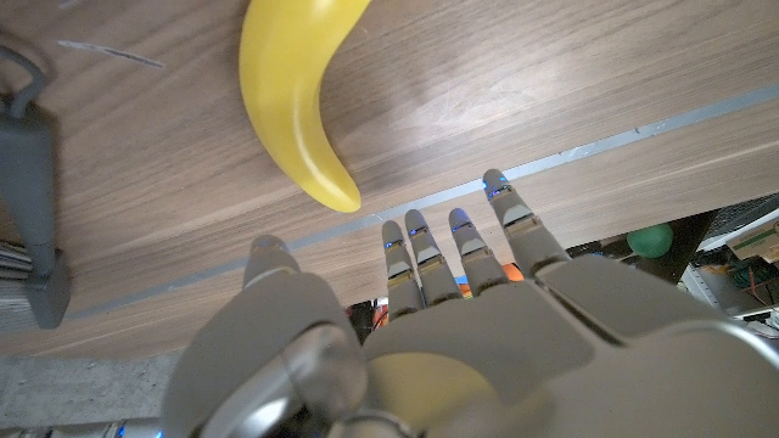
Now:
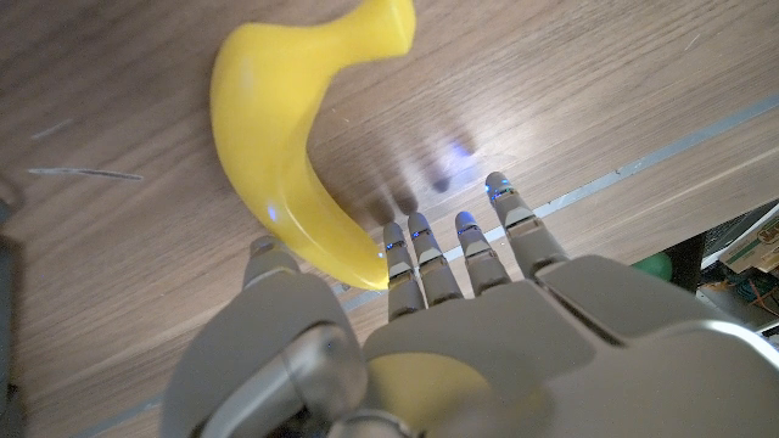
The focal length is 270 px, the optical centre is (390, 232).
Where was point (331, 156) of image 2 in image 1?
[346, 69]
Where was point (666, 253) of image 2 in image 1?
[669, 225]
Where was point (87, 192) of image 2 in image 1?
[113, 73]
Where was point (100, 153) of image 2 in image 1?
[124, 33]
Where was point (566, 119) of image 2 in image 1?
[594, 62]
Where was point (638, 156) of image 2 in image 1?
[664, 116]
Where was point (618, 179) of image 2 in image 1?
[637, 139]
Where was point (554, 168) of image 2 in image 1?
[571, 116]
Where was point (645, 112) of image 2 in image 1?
[683, 66]
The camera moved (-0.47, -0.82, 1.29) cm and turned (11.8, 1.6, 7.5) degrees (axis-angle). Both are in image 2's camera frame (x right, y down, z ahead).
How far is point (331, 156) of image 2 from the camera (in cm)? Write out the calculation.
In image 1: (346, 69)
Lens distortion: small, but non-square pixels can throw off triangulation
Depth by eye ≈ 15.4 cm
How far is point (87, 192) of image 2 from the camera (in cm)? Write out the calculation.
In image 1: (113, 73)
Lens distortion: small, but non-square pixels can throw off triangulation
Depth by eye ≈ 13.0 cm
